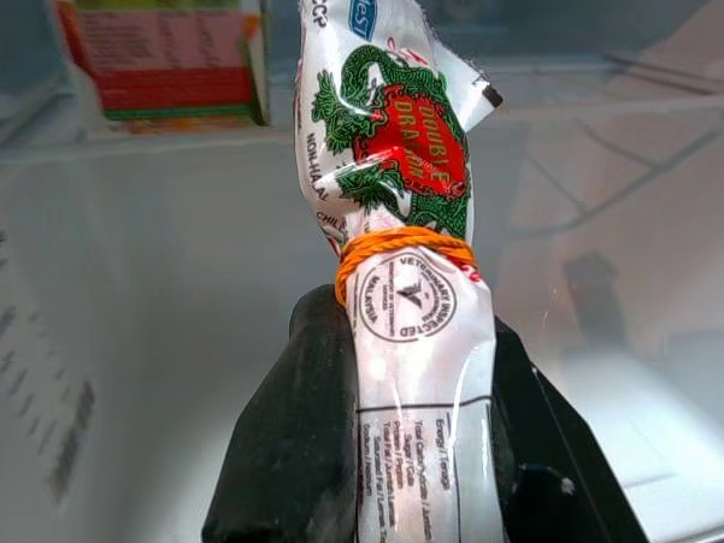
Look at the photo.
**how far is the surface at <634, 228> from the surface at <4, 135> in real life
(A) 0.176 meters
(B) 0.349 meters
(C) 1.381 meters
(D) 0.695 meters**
B

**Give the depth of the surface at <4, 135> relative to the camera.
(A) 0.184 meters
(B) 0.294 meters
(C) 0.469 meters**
A

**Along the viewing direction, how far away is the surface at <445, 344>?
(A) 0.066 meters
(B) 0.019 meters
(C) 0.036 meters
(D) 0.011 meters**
A

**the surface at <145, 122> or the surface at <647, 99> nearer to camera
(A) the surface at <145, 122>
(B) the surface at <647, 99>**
A

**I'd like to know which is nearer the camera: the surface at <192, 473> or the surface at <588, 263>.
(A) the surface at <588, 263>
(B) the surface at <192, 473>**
B

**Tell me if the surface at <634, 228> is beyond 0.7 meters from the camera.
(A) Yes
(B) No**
B

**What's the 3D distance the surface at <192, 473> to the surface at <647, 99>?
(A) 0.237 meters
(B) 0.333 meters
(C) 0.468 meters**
B

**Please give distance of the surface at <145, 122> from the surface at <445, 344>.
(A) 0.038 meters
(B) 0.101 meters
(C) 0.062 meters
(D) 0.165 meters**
D

